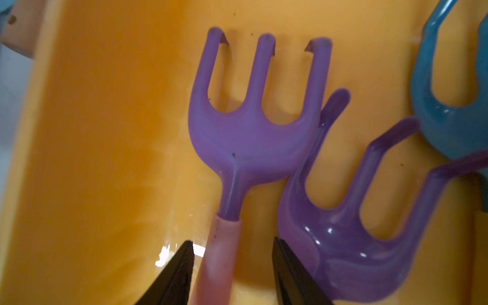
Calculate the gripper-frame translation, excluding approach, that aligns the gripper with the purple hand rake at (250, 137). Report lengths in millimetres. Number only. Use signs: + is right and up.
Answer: [+6, +53]
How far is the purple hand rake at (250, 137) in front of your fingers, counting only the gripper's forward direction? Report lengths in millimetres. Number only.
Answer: 24
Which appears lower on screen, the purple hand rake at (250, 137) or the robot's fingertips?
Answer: the robot's fingertips
